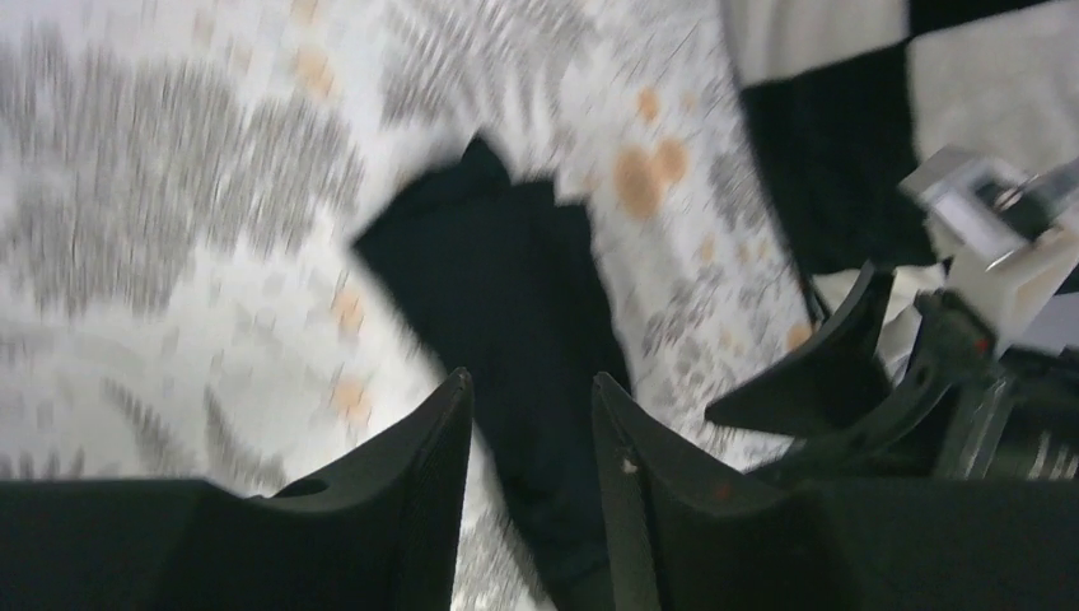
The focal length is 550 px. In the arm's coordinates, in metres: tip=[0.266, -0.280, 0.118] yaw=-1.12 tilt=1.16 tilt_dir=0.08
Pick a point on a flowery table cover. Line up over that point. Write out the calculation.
Flowery table cover: pixel (219, 126)
Spot straight below the gripper: (382, 384)
Error right in the image ≈ -0.068 m
Error up in the image ≈ 0.091 m
Image right, in the arm's axes = (cos(yaw), sin(yaw)) = (cos(-1.12), sin(-1.12)) = (0.436, -0.900)
Image up, in the arm's axes = (-sin(yaw), cos(yaw)) = (0.900, 0.436)
Move = error right × image right + error up × image up = -0.068 × (0.436, -0.900) + 0.091 × (0.900, 0.436) = (0.052, 0.101) m
Goal = tip + move = (0.266, -0.280) + (0.052, 0.101) = (0.318, -0.179) m
Length of the move = √(0.052² + 0.101²) = 0.114 m
Lined up to begin with (within 0.02 m)? 0.114 ≥ 0.02, so no
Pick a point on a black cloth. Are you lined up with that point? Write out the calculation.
Black cloth: pixel (473, 248)
Spot straight below the gripper: (382, 384)
Error right in the image ≈ 0.040 m
Error up in the image ≈ 0.064 m
Image right, in the arm's axes = (cos(yaw), sin(yaw)) = (cos(-1.12), sin(-1.12)) = (0.436, -0.900)
Image up, in the arm's axes = (-sin(yaw), cos(yaw)) = (0.900, 0.436)
Move = error right × image right + error up × image up = 0.040 × (0.436, -0.900) + 0.064 × (0.900, 0.436) = (0.075, -0.008) m
Goal = tip + move = (0.266, -0.280) + (0.075, -0.008) = (0.341, -0.288) m
Length of the move = √(0.075² + (-0.008)²) = 0.075 m
Lined up (within 0.02 m)? 0.075 ≥ 0.02, so no
